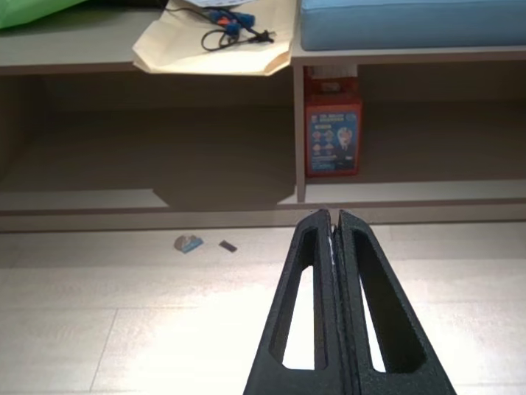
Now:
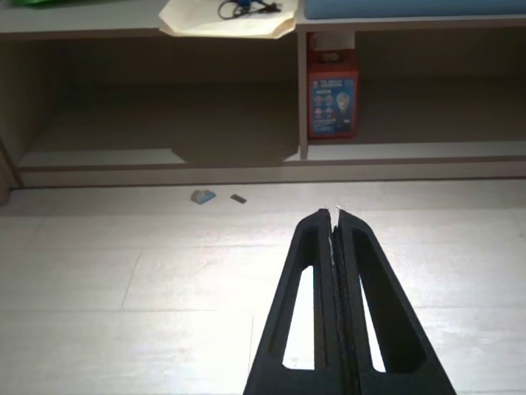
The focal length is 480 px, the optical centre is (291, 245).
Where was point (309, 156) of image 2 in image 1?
[307, 198]
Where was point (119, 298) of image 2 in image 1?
[89, 373]
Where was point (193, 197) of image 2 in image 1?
[177, 245]
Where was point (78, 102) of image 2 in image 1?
[53, 131]
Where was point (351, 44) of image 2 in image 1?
[353, 73]
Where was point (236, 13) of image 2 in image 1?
[222, 44]
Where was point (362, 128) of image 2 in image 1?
[366, 165]
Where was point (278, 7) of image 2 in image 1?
[271, 37]
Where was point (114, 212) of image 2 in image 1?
[88, 263]
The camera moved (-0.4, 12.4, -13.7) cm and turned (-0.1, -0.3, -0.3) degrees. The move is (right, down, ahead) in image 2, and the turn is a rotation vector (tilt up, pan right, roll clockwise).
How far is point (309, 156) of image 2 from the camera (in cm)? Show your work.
In image 1: (307, 198)
Lens distortion: small
Corrected for the turn = (307, 198) rotated by (0.1, 0.3, 0.3) degrees = (310, 197)
Disparity in y = 197 − 156 = 41 px
Pixels from centre = 197 − 245 = -48 px
Depth = (focal length × move down − pixels from centre × move ahead) / disparity = (480 × 12.4 − (-48) × (-13.7)) / 41 = (5952 − 657.6) / 41 = 5294.4 / 41 = 129.1 cm
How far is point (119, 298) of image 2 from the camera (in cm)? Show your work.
In image 1: (89, 373)
Lens distortion: small
Corrected for the turn = (89, 373) rotated by (0.1, 0.3, 0.3) degrees = (91, 371)
Disparity in y = 371 − 298 = 73 px
Pixels from centre = 371 − 245 = 126 px
Depth = (focal length × move down − pixels from centre × move ahead) / disparity = (480 × 12.4 − 126 × (-13.7)) / 73 = (5952 − (-1726.2)) / 73 = 7678.2 / 73 = 105.2 cm
